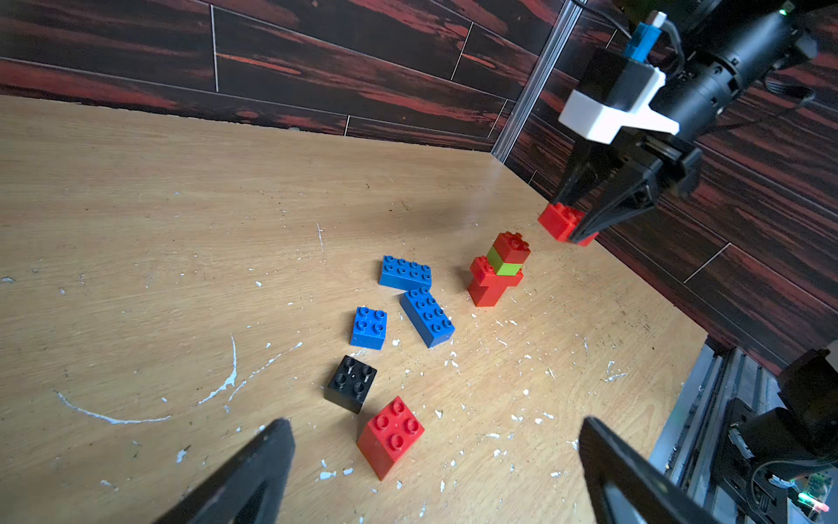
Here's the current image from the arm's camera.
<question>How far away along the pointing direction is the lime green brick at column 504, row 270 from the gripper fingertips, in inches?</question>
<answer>10.0 in along the approach axis.</answer>
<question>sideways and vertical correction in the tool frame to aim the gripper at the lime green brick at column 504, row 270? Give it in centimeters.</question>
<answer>You'd move 9.3 cm to the right and 8.0 cm down.</answer>
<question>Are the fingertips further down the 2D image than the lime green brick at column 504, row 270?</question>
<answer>Yes.</answer>
